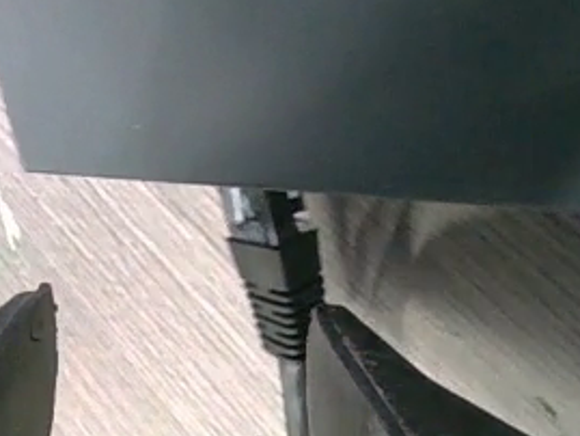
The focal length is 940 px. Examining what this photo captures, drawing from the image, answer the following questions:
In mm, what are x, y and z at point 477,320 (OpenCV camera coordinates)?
(28, 15, 143)

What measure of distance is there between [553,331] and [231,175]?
4.9 centimetres

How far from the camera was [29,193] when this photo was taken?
245mm

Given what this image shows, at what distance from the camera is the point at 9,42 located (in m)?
0.166

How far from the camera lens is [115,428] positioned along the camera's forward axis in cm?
25.8

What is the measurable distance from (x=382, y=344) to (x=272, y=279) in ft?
0.106

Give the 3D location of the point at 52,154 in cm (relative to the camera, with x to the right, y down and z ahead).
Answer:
(-4.4, -1.2, 16.9)

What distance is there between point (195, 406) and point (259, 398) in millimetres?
28

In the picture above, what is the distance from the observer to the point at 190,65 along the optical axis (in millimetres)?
129

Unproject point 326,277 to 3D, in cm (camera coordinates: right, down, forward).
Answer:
(0.6, 1.0, 16.6)

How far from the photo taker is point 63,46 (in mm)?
152

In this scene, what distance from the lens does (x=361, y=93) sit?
4.16 inches

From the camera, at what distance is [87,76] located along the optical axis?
150 mm

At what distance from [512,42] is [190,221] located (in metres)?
0.113

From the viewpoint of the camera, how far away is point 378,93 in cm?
10.4

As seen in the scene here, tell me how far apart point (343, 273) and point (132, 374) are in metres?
0.097

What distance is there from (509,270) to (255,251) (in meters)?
0.039

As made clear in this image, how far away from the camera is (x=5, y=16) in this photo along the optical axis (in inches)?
6.47
